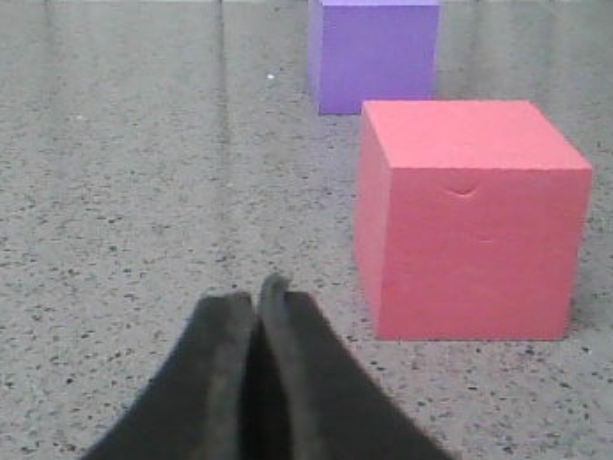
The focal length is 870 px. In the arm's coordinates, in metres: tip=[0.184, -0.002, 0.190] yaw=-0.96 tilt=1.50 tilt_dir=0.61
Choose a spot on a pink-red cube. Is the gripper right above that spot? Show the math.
Pink-red cube: at (468, 218)
Going straight down, the gripper lands: below the image
Gap right in the image ≈ 0.068 m
Gap up in the image ≈ 0.137 m
Image right, in the arm's axes = (cos(yaw), sin(yaw)) = (cos(-0.96), sin(-0.96)) = (0.574, -0.819)
Image up, in the arm's axes = (-sin(yaw), cos(yaw)) = (0.819, 0.574)
Move = gap right × image right + gap up × image up = 0.068 × (0.574, -0.819) + 0.137 × (0.819, 0.574) = (0.151, 0.023) m
New position = tip + move = (0.184, -0.002) + (0.151, 0.023) = (0.335, 0.021) m
Length of the move = √(0.151² + 0.023²) = 0.153 m
Lined up (within 0.02 m)? 0.153 ≥ 0.02, so no
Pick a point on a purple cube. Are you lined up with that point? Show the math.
Purple cube: at (374, 45)
Going straight down, the gripper lands: below the image
Gap right in the image ≈ 0.069 m
Gap up in the image ≈ 0.341 m
Image right, in the arm's axes = (cos(yaw), sin(yaw)) = (cos(-0.96), sin(-0.96)) = (0.574, -0.819)
Image up, in the arm's axes = (-sin(yaw), cos(yaw)) = (0.819, 0.574)
Move = gap right × image right + gap up × image up = 0.069 × (0.574, -0.819) + 0.341 × (0.819, 0.574) = (0.319, 0.139) m
New position = tip + move = (0.184, -0.002) + (0.319, 0.139) = (0.503, 0.137) m
Length of the move = √(0.319² + 0.139²) = 0.348 m
Lined up (within 0.02 m)? 0.348 ≥ 0.02, so no
